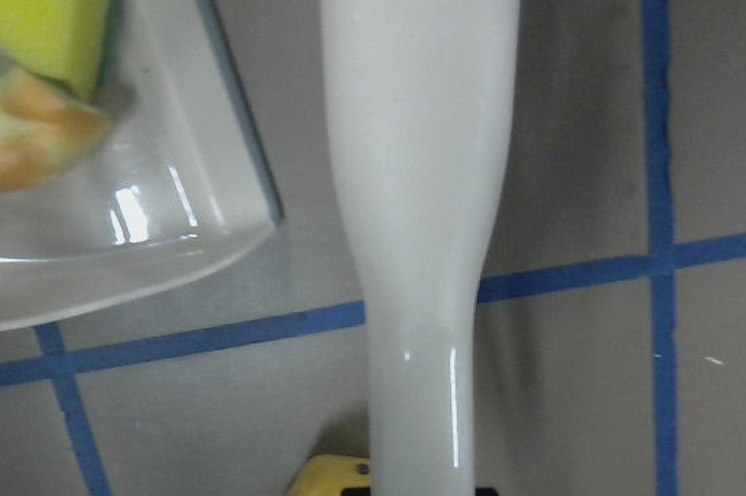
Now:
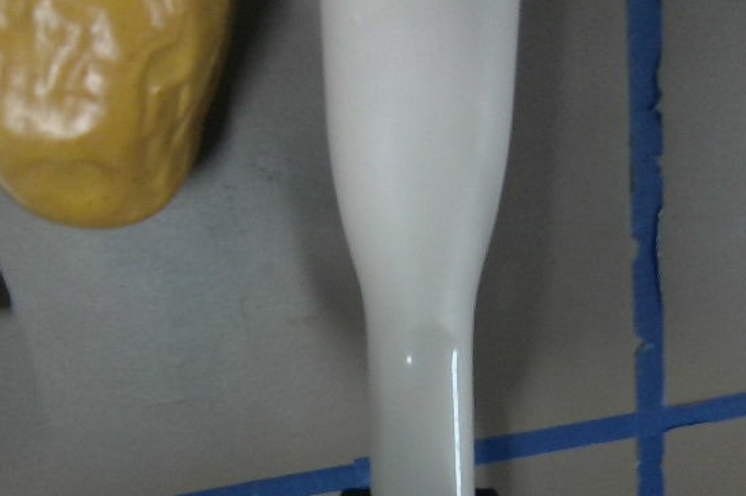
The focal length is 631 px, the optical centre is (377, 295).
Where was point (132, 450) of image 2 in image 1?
out of view
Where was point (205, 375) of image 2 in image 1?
out of view
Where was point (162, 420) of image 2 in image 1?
out of view
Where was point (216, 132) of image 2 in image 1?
out of view
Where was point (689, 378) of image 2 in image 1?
out of view
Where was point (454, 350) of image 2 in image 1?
moved
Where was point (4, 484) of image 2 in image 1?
out of view
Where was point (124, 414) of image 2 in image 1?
out of view
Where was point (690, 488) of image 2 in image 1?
out of view
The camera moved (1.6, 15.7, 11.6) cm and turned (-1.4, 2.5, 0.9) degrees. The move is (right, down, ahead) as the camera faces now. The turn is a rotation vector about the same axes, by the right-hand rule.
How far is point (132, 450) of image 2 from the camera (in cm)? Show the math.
Match in image 1: out of view, so can't triangulate
Depth ≈ 20.3 cm
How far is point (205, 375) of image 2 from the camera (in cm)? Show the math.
Match in image 1: out of view, so can't triangulate
Depth ≈ 19.7 cm
